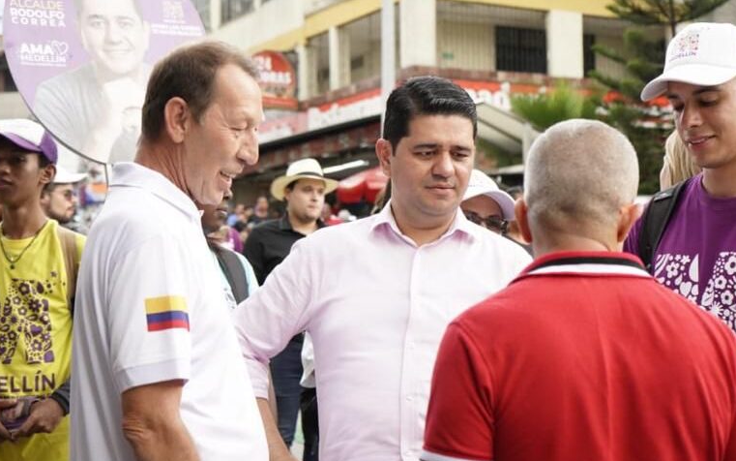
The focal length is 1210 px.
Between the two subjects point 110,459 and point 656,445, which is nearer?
point 656,445

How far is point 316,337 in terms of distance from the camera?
3.50 metres

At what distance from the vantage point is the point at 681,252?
3274 millimetres

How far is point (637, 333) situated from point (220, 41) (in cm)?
130

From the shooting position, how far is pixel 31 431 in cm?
445

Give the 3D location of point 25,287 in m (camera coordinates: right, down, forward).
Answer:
(-1.29, 0.21, 4.60)

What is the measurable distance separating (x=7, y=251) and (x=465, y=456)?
9.68 feet

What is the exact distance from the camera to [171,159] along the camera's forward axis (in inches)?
110

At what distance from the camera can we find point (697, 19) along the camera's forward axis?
3004cm

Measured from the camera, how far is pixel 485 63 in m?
39.3

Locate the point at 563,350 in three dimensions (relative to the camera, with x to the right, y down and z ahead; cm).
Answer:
(35, 22, 218)

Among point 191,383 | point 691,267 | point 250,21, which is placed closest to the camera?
point 191,383

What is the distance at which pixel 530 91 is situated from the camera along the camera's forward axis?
35170mm

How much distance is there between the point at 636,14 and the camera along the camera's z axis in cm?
2976

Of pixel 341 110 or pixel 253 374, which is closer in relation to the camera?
pixel 253 374

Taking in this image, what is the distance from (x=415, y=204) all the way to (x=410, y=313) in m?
0.32

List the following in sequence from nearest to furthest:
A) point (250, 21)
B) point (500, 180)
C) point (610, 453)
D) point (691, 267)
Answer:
1. point (610, 453)
2. point (691, 267)
3. point (500, 180)
4. point (250, 21)

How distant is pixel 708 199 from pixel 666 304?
1.08 metres

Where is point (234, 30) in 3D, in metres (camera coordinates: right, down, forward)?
(-5.24, -7.85, 47.58)

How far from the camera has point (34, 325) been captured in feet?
15.0

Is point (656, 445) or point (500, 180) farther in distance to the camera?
point (500, 180)

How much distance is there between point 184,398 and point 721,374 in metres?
1.12

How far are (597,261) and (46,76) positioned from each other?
12.9ft
